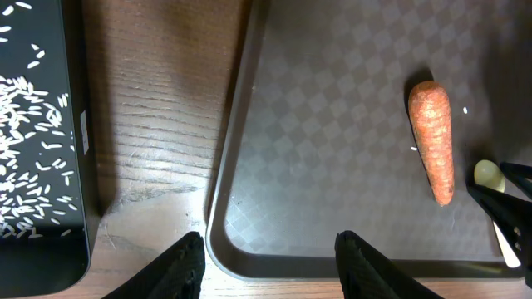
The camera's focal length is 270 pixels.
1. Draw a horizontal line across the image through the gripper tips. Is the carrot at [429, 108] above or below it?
The carrot at [429, 108] appears above the gripper tips in the image.
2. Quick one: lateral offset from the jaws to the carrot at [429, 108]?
11.5 centimetres right, approximately.
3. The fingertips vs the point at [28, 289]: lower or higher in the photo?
In the photo, the fingertips appear higher than the point at [28, 289].
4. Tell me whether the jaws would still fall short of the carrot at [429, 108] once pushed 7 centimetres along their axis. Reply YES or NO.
YES
